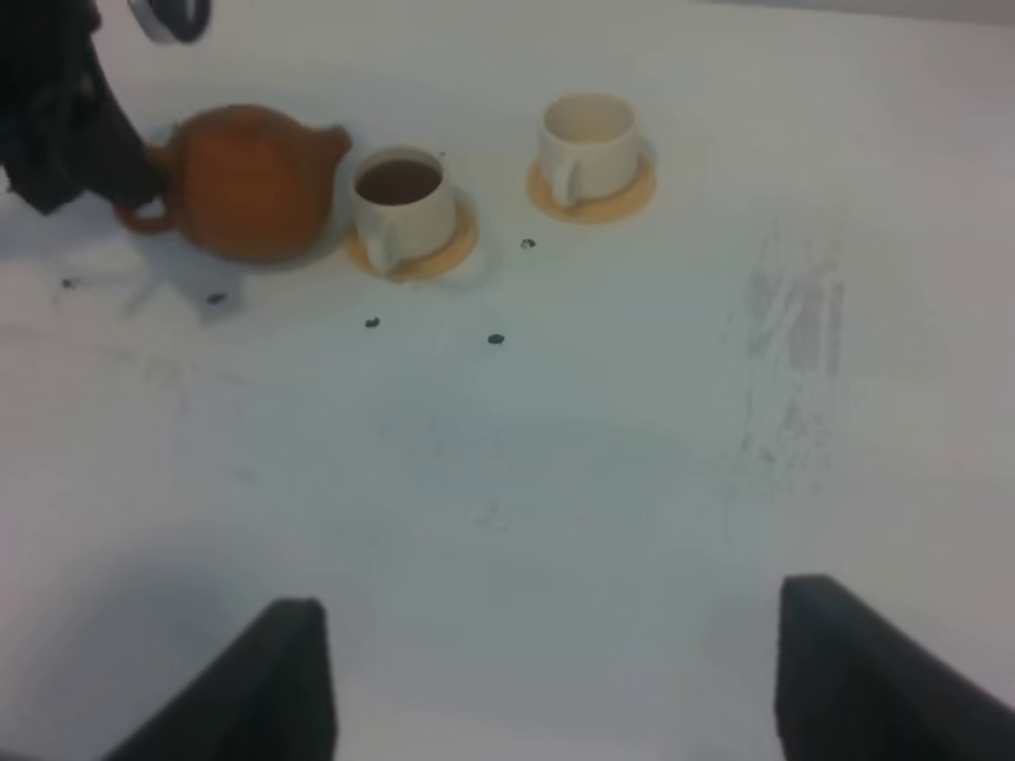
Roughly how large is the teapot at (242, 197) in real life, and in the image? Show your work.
Real size ≈ 8.0 cm
Endpoints: (227, 257), (265, 108)
Size in the image = sqrt((265 - 227)^2 + (257 - 108)^2) = 154 px
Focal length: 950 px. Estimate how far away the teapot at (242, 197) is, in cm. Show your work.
Distance = focal length * real size / size in the image = 950 * 8.0 / 154 = 49.4 cm
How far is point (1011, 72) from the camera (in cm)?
60.3
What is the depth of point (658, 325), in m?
0.480
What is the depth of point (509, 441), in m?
0.440
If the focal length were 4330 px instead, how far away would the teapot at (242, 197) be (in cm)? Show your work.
Distance = focal length * real size / size in the image = 4330 * 8.0 / 154 = 224.9 cm
